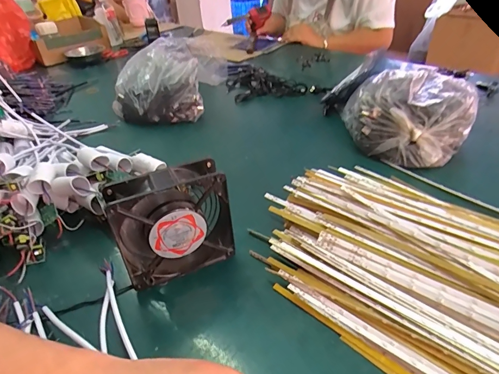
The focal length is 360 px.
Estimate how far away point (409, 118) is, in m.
0.525
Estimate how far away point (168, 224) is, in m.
0.367
